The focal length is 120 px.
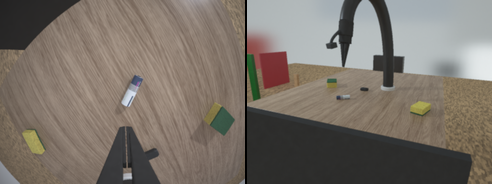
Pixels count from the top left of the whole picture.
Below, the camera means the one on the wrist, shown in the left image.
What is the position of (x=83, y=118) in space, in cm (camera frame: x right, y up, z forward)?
(-10.3, -6.9, 29.2)

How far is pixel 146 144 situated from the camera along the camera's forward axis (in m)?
0.301

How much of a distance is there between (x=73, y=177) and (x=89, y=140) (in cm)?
24.5

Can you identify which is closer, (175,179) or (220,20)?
(220,20)

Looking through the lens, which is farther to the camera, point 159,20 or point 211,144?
point 211,144

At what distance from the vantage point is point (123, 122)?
28.8 centimetres

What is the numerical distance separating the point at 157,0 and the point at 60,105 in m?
0.370

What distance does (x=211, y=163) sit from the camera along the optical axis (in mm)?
321

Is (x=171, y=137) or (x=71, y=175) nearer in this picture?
(x=171, y=137)

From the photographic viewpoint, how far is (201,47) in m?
0.232

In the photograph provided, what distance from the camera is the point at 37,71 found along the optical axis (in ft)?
0.884

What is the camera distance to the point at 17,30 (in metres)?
0.361

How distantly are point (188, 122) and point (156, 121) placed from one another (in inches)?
3.76

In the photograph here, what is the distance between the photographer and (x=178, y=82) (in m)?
0.257

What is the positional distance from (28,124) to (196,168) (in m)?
0.655

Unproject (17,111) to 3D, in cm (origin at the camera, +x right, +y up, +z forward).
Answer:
(-39.8, -7.3, 30.9)

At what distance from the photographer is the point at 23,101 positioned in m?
0.296
